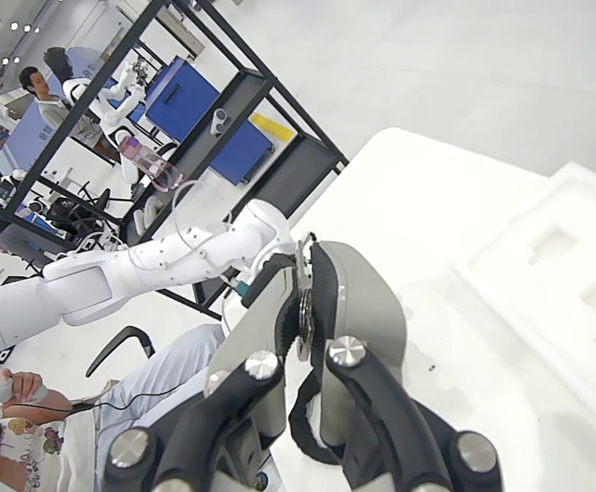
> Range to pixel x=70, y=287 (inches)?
21.9 in
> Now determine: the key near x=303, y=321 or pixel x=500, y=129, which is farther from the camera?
pixel x=500, y=129
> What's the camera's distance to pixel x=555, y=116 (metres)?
1.220 m
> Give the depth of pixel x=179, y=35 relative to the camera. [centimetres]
460.5 cm
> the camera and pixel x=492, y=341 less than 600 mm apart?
yep
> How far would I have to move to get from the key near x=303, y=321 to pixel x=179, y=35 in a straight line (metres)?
5.476 m
